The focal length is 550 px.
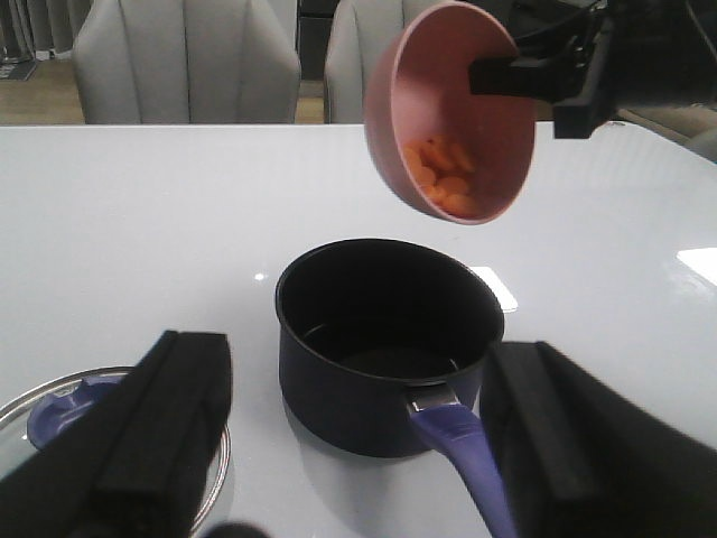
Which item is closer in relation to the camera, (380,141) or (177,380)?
(177,380)

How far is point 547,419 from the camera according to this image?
89 mm

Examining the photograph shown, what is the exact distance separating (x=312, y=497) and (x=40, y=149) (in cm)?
64.0

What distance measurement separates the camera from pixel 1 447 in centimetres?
37.3

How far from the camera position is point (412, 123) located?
37.7 centimetres

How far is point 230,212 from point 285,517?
0.399 meters

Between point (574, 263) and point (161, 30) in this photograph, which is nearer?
point (574, 263)

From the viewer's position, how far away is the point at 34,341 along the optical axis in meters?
0.459

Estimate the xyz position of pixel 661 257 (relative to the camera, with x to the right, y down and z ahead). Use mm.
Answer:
(371, 16, 680)

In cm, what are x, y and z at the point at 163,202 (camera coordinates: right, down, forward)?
(-24.0, -5.1, 67.5)

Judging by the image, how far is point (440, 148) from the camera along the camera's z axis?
38.2 cm

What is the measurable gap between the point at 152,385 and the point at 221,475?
1.009 feet

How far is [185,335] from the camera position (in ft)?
0.336

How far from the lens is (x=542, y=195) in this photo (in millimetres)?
801

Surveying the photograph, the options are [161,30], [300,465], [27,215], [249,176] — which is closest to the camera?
[300,465]

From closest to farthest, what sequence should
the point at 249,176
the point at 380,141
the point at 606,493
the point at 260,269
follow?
the point at 606,493, the point at 380,141, the point at 260,269, the point at 249,176

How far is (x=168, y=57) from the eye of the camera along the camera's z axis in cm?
126.1

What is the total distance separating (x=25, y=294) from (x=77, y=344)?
93 mm

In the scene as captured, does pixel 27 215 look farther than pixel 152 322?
Yes

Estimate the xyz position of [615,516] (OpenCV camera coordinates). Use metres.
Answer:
(0.036, 0.038, 0.077)

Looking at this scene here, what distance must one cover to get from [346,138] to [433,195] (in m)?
0.582

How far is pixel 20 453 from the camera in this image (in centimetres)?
37.1
